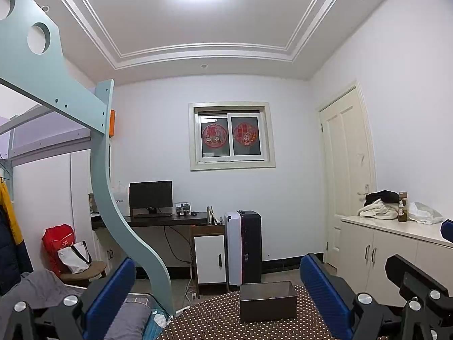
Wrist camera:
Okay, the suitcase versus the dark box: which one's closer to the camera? dark box
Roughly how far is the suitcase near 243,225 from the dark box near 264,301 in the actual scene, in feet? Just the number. 4.7
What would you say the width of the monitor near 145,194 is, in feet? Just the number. 1.0
